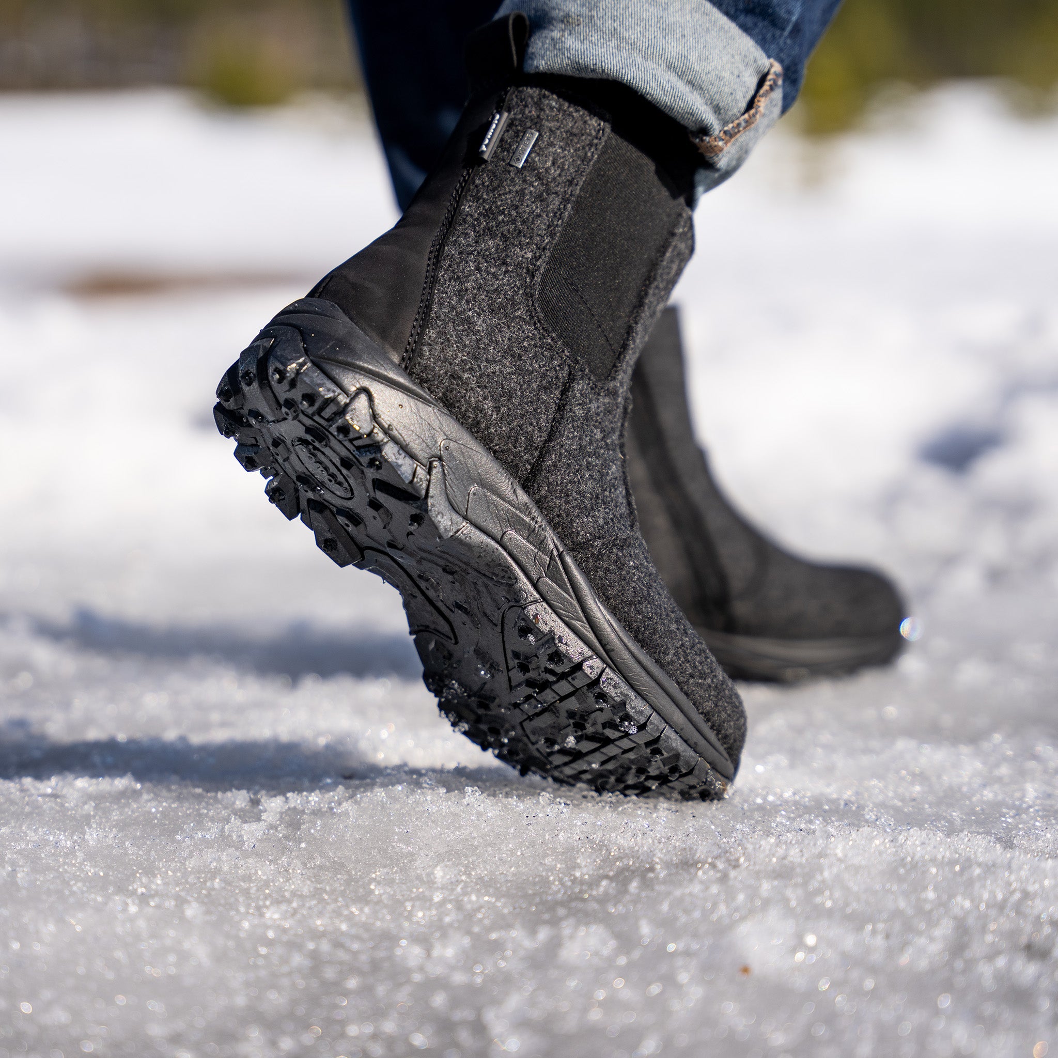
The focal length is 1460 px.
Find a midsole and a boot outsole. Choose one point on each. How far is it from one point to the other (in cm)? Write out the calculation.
Midsole: pixel (499, 516), depth: about 54.8 cm
Boot outsole: pixel (460, 565), depth: about 55.0 cm
Offset in the image plane: about 2.4 cm
Depth offset = 55.0 - 54.8 = 0.2 cm
Straight-line distance = sqrt(offset in the image plane^2 + depth offset^2) = sqrt(2.4^2 + 0.2^2) = 2.4 cm
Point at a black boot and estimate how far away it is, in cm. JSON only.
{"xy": [508, 429], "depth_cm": 56.1}
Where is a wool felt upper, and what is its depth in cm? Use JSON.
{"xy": [555, 371], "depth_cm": 57.8}
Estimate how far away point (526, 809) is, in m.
0.574
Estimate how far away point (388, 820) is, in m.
0.564
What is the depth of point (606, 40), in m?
0.569
